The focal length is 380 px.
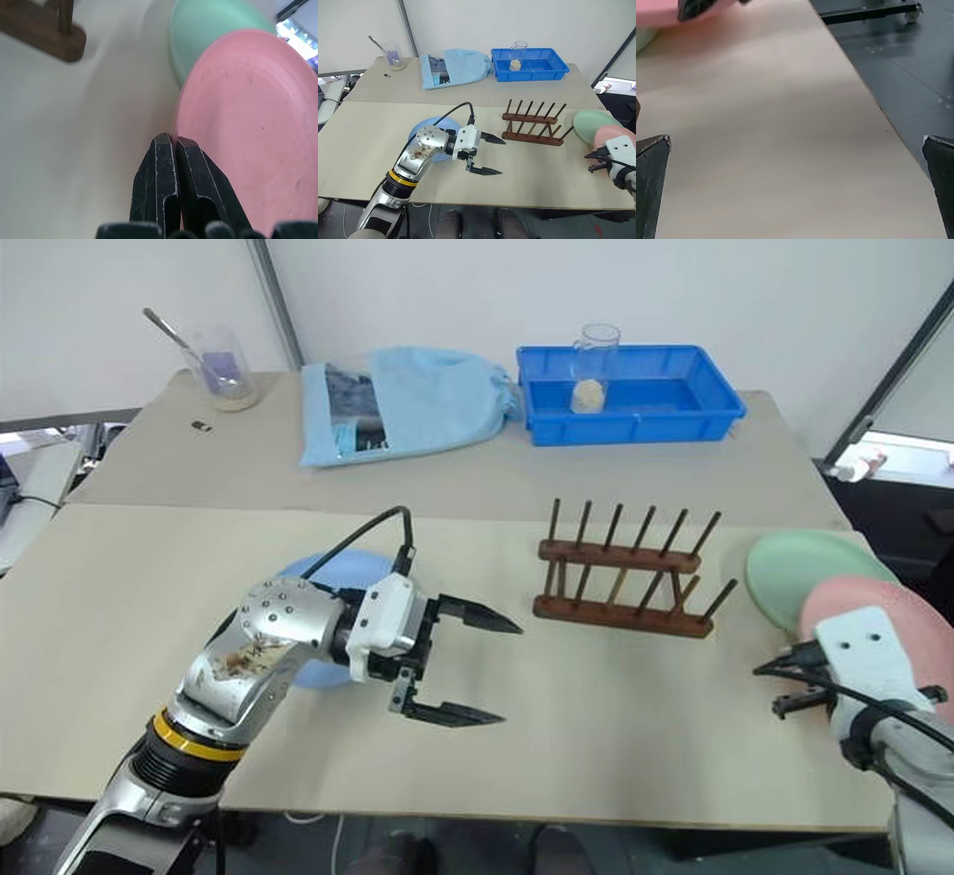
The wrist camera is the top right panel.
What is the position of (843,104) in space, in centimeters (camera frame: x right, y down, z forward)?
(3.9, -1.2, 31.5)

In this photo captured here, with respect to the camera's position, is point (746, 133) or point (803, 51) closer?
point (746, 133)

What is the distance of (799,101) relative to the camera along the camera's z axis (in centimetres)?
32.7

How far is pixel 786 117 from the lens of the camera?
1.024 ft

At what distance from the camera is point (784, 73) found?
1.191 ft

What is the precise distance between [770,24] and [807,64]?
0.11 m

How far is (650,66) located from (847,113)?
23.6 cm

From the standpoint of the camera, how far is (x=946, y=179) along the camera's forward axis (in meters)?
0.09

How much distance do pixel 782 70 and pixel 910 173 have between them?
0.545 feet

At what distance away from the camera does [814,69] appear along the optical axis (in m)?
0.36

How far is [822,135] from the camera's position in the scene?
0.29 meters

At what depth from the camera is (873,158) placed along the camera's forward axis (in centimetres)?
26.5

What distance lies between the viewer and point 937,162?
0.327 feet

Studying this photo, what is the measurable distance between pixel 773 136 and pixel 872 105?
8.3 cm

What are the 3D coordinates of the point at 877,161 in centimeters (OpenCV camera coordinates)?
(5.6, 2.9, 26.2)

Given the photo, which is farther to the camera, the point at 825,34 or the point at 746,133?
the point at 825,34

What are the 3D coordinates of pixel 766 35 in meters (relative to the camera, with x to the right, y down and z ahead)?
(-0.032, -0.095, 0.429)

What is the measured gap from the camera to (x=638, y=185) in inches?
2.97

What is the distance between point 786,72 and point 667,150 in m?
0.27
